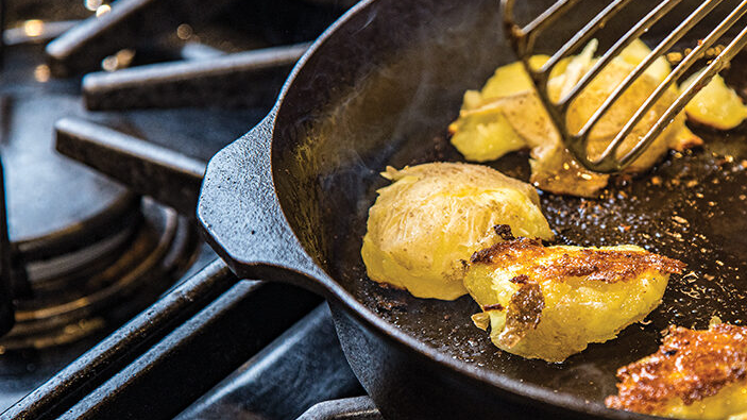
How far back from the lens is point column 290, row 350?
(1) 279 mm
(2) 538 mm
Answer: 2
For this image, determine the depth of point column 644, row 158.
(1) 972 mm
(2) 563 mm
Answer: 2
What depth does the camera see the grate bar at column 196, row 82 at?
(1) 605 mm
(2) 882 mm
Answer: 1
